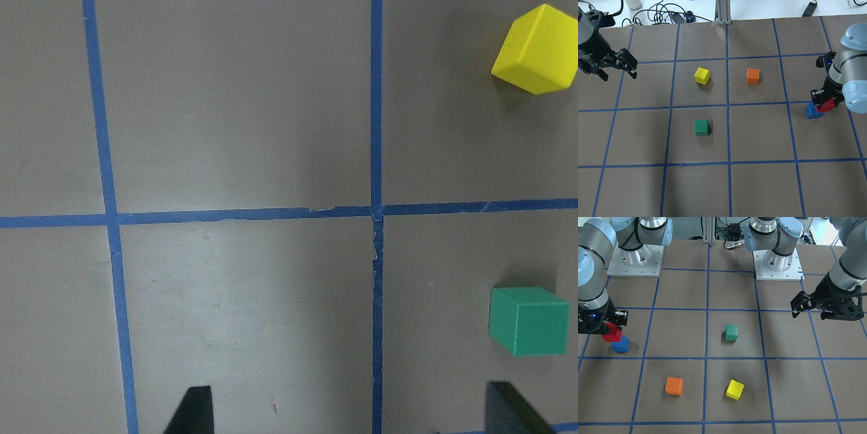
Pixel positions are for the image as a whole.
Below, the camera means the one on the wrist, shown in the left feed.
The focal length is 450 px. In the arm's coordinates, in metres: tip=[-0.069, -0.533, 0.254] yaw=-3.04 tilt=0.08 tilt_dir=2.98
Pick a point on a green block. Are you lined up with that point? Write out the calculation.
Green block: pixel (529, 319)
Going straight down, the gripper lands at: (304, 257)
Error right in the image ≈ 0.195 m
Error up in the image ≈ -0.053 m
Image right, in the arm's axes = (cos(yaw), sin(yaw)) = (cos(-3.04), sin(-3.04)) = (-0.995, -0.101)
Image up, in the arm's axes = (-sin(yaw), cos(yaw)) = (0.101, -0.995)
Move = error right * image right + error up * image up = 0.195 * (-0.995, -0.101) + (-0.053) * (0.101, -0.995) = (-0.199, 0.033) m
Goal = tip + move = (-0.069, -0.533) + (-0.199, 0.033) = (-0.268, -0.500) m
Length of the move = sqrt((-0.199)^2 + 0.033^2) = 0.202 m
Lined up (within 0.02 m)? 0.202 >= 0.02, so no
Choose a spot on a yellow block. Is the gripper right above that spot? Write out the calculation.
Yellow block: pixel (542, 46)
Going straight down, the gripper lands at: (304, 257)
Error right in the image ≈ 0.190 m
Error up in the image ≈ 0.174 m
Image right, in the arm's axes = (cos(yaw), sin(yaw)) = (cos(-3.04), sin(-3.04)) = (-0.995, -0.101)
Image up, in the arm's axes = (-sin(yaw), cos(yaw)) = (0.101, -0.995)
Move = error right * image right + error up * image up = 0.190 * (-0.995, -0.101) + 0.174 * (0.101, -0.995) = (-0.171, -0.192) m
Goal = tip + move = (-0.069, -0.533) + (-0.171, -0.192) = (-0.240, -0.725) m
Length of the move = sqrt((-0.171)^2 + (-0.192)^2) = 0.257 m
Lined up (within 0.02 m)? 0.257 >= 0.02, so no
